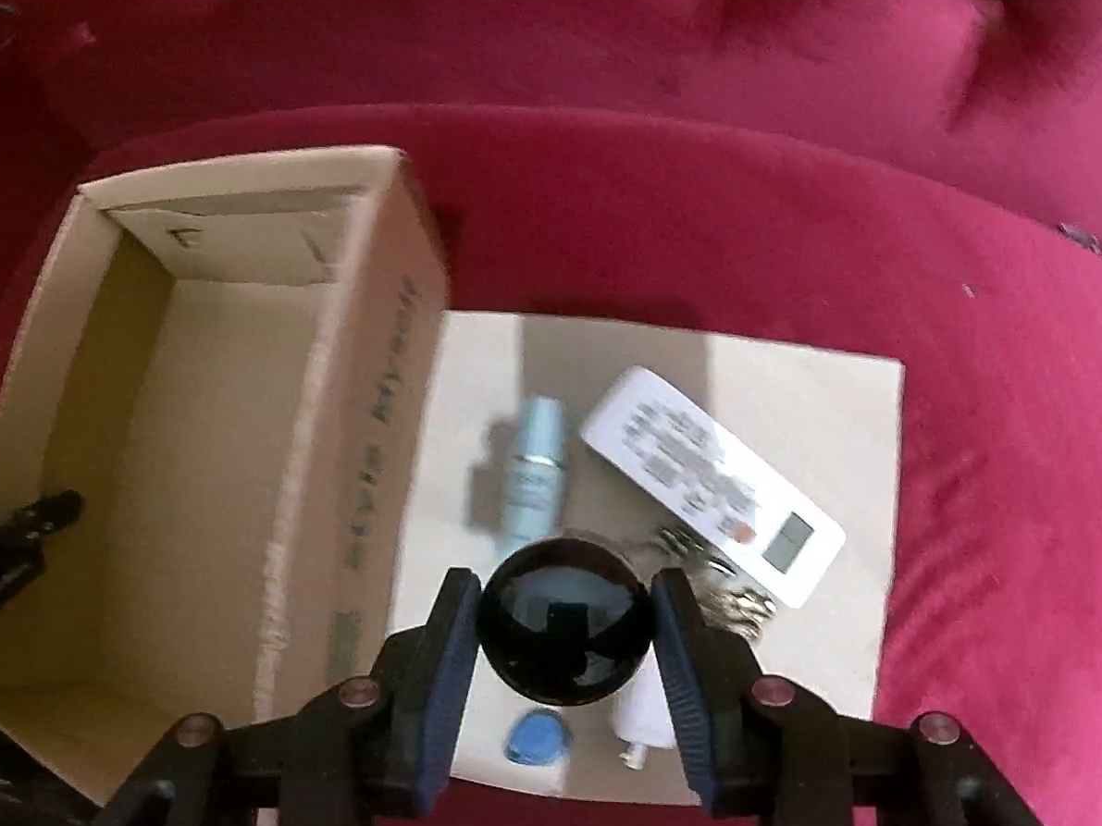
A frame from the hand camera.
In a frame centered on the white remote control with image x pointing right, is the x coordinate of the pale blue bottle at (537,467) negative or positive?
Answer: Negative
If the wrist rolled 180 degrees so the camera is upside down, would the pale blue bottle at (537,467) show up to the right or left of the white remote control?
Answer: Right
